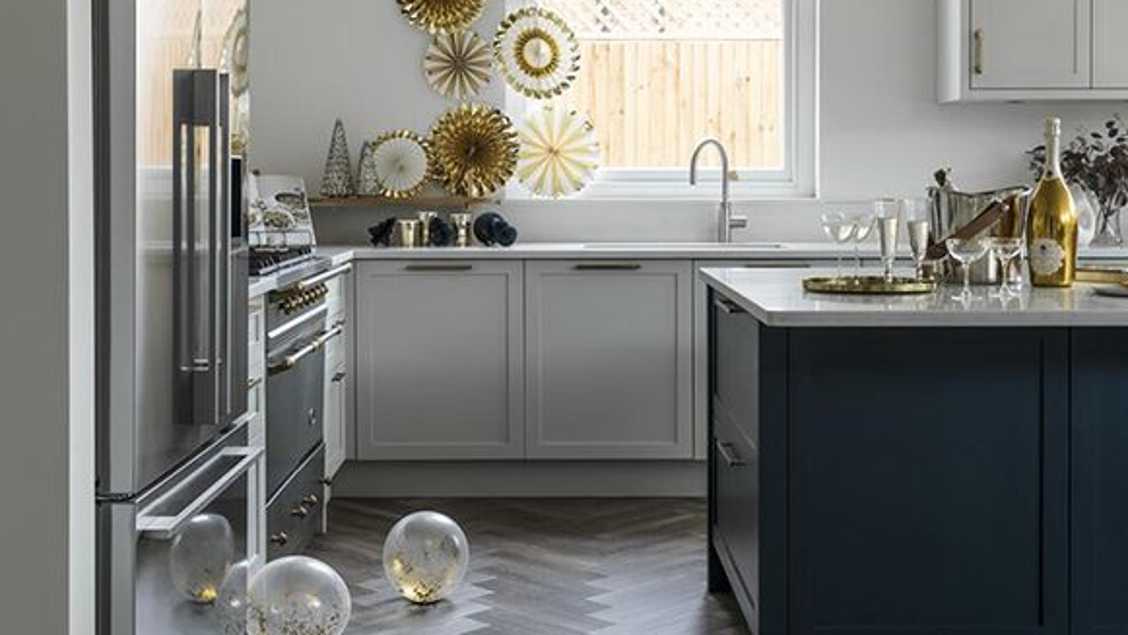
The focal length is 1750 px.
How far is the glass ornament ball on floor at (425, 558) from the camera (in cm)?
453.1
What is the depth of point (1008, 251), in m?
3.94
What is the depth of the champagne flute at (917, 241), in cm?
424.6
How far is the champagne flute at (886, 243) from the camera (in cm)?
387.5
